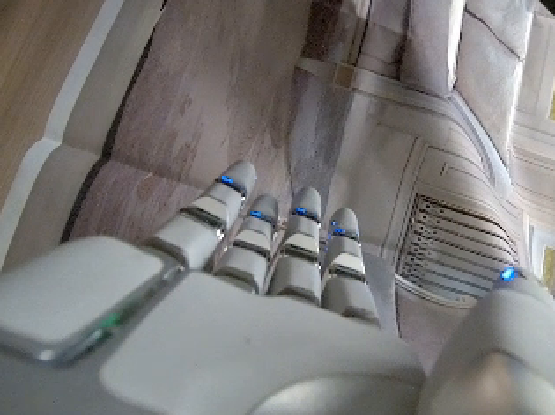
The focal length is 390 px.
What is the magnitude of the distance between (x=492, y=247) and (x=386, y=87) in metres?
0.228

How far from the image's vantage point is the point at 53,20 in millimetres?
405

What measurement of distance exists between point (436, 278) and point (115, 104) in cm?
41.7

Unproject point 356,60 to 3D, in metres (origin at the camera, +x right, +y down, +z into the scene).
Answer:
(0.098, -0.165, 0.461)

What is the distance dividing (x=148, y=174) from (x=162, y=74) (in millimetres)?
112

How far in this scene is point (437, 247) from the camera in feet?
1.527

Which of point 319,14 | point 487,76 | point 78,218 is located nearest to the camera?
point 78,218

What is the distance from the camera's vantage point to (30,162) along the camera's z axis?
432 mm

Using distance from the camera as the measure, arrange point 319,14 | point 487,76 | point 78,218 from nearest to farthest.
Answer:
1. point 78,218
2. point 319,14
3. point 487,76

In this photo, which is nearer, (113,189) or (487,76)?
(113,189)

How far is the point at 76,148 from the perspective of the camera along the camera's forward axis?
0.451m

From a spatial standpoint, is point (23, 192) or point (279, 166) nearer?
point (23, 192)

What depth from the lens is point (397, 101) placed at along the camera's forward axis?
1.507 ft

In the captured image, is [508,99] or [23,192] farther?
[508,99]

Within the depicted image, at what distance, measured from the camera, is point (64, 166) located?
438mm

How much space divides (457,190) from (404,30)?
194 mm

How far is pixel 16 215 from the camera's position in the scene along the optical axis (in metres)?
0.420

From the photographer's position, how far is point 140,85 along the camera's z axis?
1.556ft

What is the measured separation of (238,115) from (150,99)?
3.74 inches

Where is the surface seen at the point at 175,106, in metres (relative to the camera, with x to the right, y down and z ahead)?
(-0.111, -0.107, 0.476)

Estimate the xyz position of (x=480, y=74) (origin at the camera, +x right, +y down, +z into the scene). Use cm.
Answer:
(30.7, -18.7, 54.2)

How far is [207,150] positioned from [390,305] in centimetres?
27.8

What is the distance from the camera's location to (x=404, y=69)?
454 millimetres
